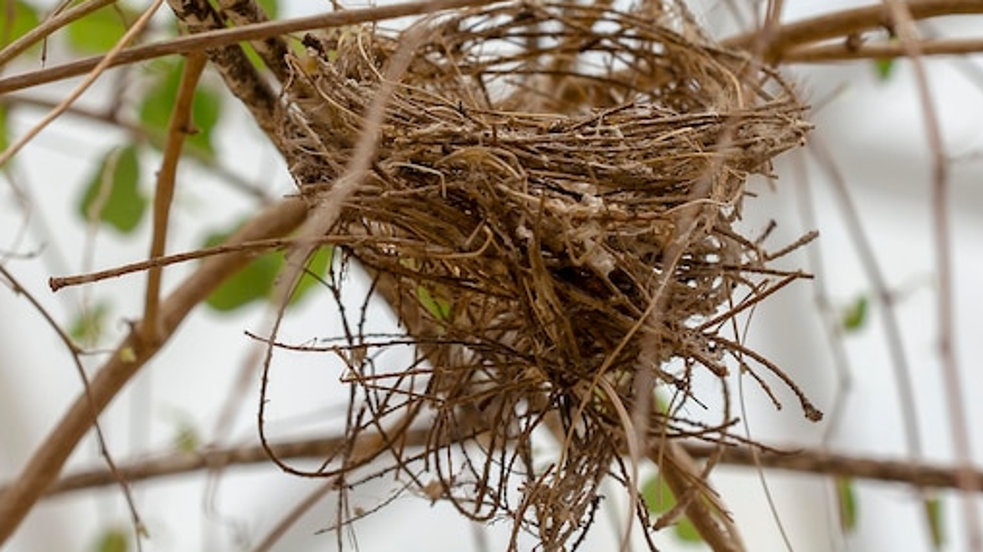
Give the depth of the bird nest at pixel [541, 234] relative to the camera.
395 millimeters
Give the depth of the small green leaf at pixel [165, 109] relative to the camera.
597 millimeters
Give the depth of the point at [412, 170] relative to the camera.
403 millimeters
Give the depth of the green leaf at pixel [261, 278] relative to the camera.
593 millimeters
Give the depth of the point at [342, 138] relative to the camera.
415 millimeters
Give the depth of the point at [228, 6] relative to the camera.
408 millimeters
